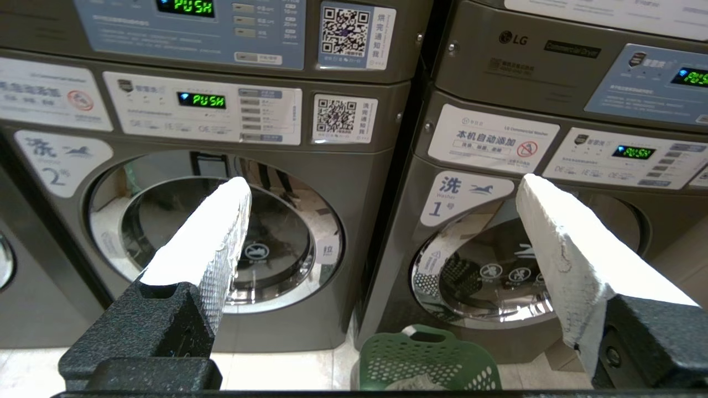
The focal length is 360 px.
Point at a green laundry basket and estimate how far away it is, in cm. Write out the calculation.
Pixel: (396, 358)
Endpoints: (360, 357), (491, 357)
Apparent span = 491 - 360 = 131 px
Actual span ≈ 37.3 cm
Distance = focal length × actual span / apparent span = 360 × 37.3 / 131 = 102.5 cm
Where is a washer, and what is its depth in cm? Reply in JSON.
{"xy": [166, 131], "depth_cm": 58.8}
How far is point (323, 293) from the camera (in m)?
0.989
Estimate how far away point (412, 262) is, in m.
0.869
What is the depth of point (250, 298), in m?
0.965
